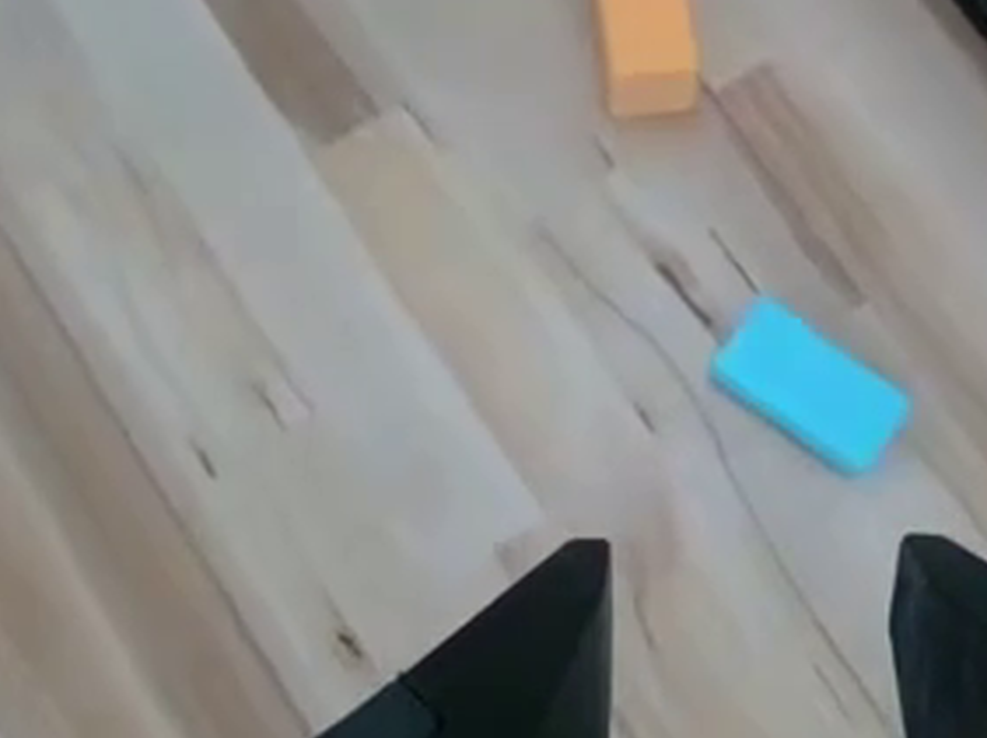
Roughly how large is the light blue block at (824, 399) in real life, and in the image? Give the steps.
Actual span: about 6.4 cm
Endpoints: (729, 330), (890, 447)
Span in the image = sqrt((890 - 729)^2 + (447 - 330)^2) = 199 px
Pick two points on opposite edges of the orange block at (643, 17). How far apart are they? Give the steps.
Actual span: about 3.2 cm
Endpoints: (597, 23), (691, 11)
Span in the image = sqrt((691 - 597)^2 + (23 - 11)^2) = 95 px
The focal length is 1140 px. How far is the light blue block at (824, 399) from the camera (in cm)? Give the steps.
Depth = focal length * actual span / span in the image = 1140 * 6.4 / 199 = 36.7 cm
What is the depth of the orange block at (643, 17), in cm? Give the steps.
Depth = focal length * actual span / span in the image = 1140 * 3.2 / 95 = 38.4 cm
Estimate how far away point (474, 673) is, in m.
0.076
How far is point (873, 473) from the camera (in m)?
0.378
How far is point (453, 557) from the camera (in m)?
0.365
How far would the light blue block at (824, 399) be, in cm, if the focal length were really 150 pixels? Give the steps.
Depth = focal length * actual span / span in the image = 150 * 6.4 / 199 = 4.8 cm
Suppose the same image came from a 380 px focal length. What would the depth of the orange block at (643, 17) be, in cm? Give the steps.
Depth = focal length * actual span / span in the image = 380 * 3.2 / 95 = 12.8 cm
